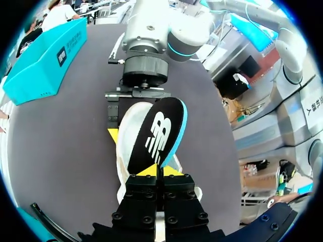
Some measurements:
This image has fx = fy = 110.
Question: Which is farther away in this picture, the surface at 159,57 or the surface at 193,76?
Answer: The surface at 193,76, by depth.

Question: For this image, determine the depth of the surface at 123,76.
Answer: The camera is 13.1 cm from the surface at 123,76.

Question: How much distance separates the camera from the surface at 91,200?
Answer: Roughly 15.3 cm.

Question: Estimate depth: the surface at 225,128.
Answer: 37.5 cm.

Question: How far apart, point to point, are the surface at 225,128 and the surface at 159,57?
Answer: My estimate is 37.8 cm.

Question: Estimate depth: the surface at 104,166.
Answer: Roughly 19.8 cm from the viewpoint.

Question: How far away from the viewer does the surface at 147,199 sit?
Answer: It's roughly 6.2 cm from the lens.

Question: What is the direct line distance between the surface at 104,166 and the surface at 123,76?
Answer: 18.6 cm

